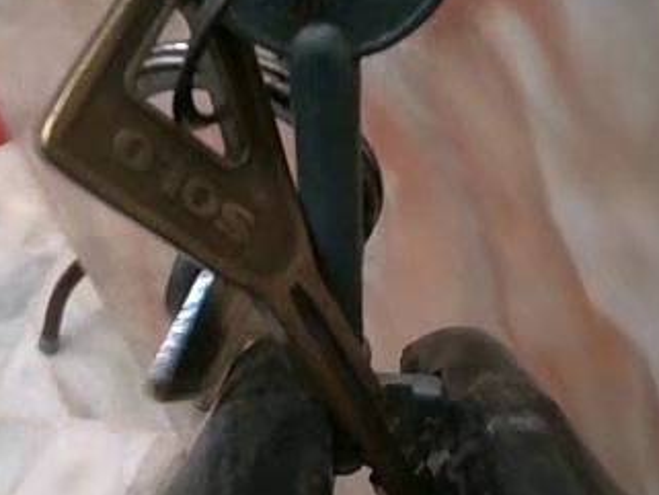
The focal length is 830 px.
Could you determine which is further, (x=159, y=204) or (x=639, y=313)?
(x=639, y=313)

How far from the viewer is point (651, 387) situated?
0.192m

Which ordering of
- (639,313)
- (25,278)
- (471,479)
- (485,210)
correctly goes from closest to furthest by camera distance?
(471,479), (639,313), (485,210), (25,278)

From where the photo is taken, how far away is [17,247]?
1131mm

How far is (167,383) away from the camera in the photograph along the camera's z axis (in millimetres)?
87

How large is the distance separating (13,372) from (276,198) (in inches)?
39.22

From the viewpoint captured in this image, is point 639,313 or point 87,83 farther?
point 639,313

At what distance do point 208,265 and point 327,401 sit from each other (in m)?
0.018

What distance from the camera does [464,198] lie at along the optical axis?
231mm

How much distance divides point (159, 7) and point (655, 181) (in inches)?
4.98

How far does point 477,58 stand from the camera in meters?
0.209

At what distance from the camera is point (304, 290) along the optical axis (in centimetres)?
7.9

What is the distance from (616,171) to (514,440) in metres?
0.126

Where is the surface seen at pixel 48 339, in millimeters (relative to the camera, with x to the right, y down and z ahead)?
(-347, 114, 1005)

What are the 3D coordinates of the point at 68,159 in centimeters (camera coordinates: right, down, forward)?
(-2.2, -0.7, 7.1)

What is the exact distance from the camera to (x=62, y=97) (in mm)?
72

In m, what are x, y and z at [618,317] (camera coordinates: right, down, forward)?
(0.068, 0.017, 0.194)

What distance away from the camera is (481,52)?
0.679 ft

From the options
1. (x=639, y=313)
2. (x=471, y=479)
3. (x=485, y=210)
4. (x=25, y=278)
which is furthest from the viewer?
(x=25, y=278)

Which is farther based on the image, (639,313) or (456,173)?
(456,173)

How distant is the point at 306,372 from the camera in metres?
0.079

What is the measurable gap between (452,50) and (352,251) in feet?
0.482

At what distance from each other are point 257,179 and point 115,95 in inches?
0.58
